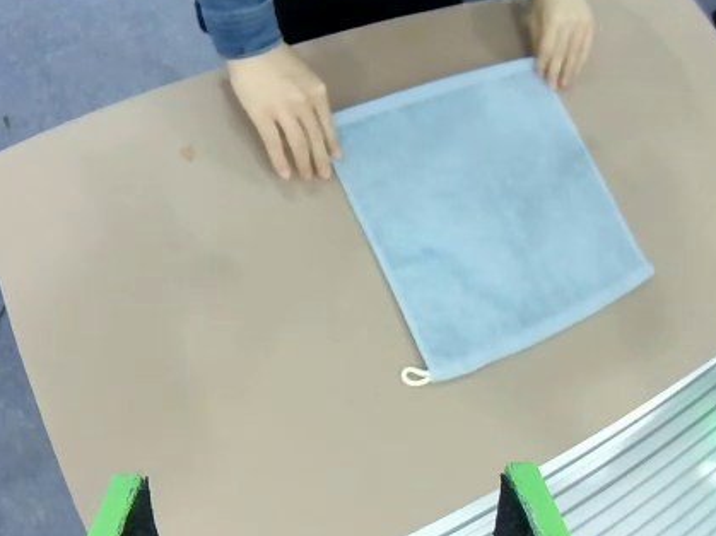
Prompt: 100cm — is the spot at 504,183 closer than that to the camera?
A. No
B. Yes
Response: B

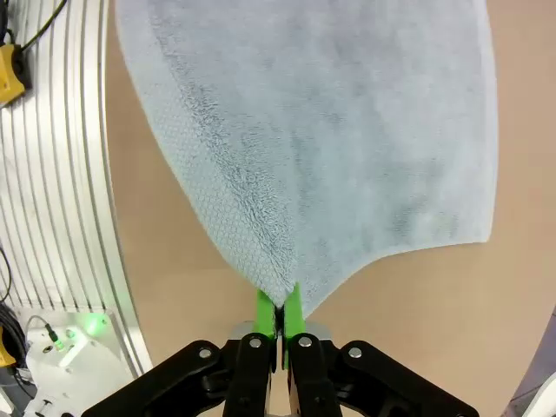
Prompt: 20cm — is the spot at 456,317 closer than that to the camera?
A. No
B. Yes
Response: A

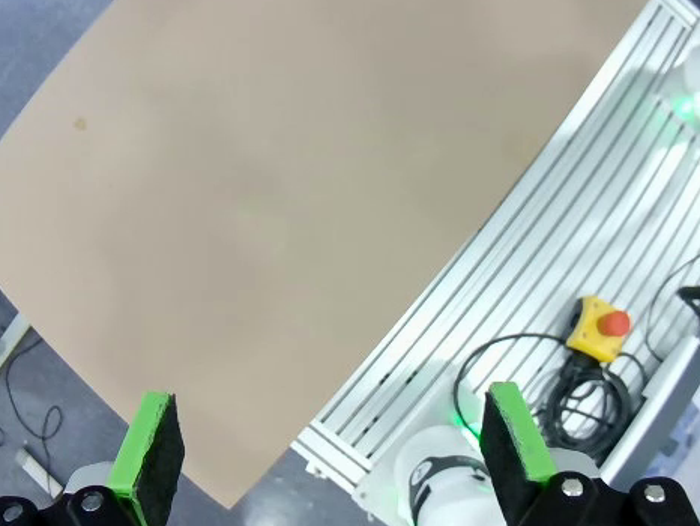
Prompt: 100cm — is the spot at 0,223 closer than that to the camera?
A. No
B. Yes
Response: B

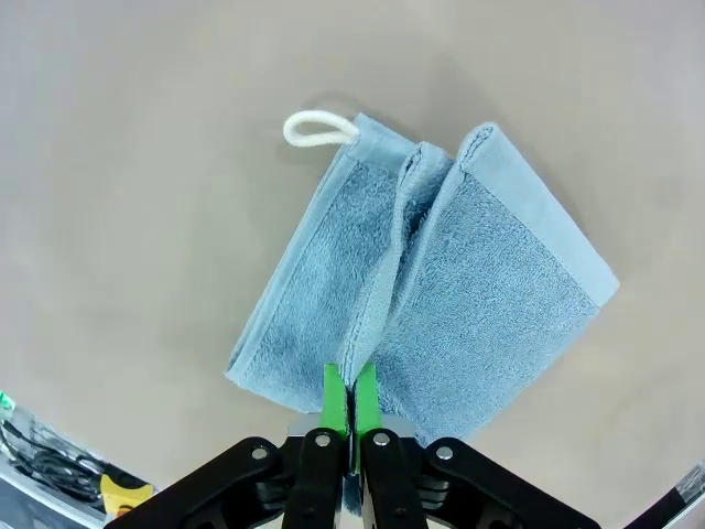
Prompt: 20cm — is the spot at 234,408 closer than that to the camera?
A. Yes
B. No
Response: B

